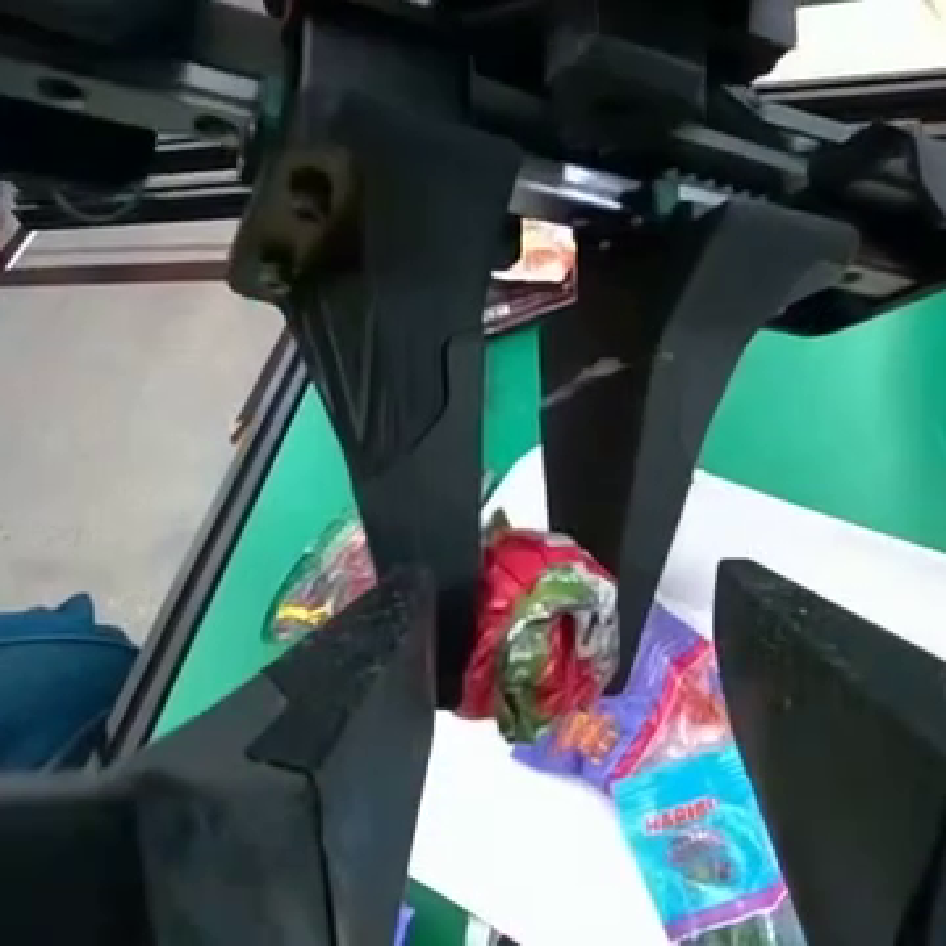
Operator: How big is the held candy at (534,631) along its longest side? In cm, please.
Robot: 3.0 centimeters.
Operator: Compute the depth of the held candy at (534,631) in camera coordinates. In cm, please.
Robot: 11.7 centimeters.
